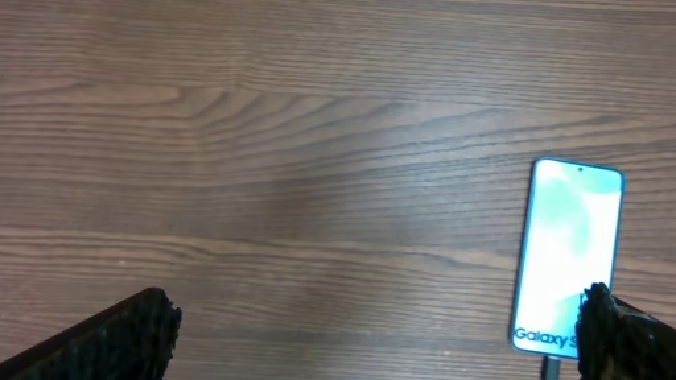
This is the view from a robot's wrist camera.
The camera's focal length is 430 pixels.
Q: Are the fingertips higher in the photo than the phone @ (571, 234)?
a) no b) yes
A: a
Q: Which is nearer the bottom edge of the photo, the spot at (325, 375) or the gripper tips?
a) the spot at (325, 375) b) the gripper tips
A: a
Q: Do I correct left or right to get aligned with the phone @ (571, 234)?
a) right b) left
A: a
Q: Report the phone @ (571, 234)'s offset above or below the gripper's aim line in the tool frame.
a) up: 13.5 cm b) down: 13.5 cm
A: b
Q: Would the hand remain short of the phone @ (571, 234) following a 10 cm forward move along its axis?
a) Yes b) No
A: a
